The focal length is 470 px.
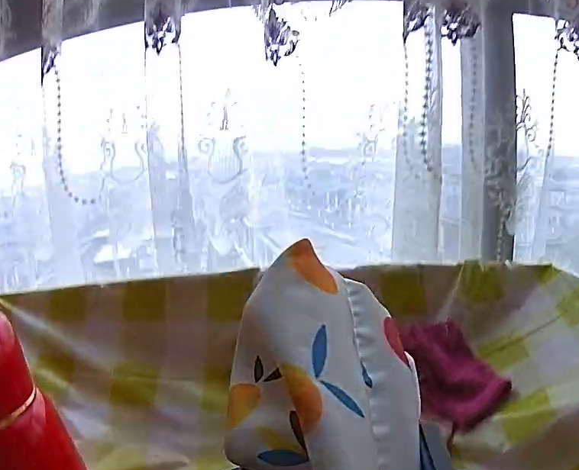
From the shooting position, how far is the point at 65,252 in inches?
24.51

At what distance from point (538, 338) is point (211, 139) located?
1.581 feet

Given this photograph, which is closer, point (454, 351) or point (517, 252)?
point (454, 351)

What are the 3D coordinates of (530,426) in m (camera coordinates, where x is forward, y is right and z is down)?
(0.382, 0.231, 0.181)

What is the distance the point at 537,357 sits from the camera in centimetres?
45.7

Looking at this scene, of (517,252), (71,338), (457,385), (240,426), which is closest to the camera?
(240,426)

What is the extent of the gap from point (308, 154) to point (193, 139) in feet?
0.505

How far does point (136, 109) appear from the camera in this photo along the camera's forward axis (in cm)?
59.3

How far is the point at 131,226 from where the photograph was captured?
0.623 meters

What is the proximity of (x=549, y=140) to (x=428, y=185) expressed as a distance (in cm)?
21.1

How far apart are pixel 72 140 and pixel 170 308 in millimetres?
272

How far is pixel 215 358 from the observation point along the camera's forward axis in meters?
0.548

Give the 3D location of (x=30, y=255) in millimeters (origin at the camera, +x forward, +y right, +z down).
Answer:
(626, -387, 17)

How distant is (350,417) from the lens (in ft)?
0.263

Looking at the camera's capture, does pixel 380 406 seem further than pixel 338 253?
No

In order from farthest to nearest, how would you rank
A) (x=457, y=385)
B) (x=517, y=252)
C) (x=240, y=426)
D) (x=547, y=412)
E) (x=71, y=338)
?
(x=517, y=252)
(x=71, y=338)
(x=457, y=385)
(x=547, y=412)
(x=240, y=426)

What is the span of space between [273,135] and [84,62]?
0.286m

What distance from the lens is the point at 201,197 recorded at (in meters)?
0.630

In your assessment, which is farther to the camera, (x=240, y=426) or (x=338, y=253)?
(x=338, y=253)

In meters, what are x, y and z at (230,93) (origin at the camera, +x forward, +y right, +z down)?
(0.607, -0.081, -0.190)

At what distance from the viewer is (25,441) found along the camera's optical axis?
258mm

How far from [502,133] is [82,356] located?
2.111ft

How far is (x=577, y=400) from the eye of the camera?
35.8 centimetres
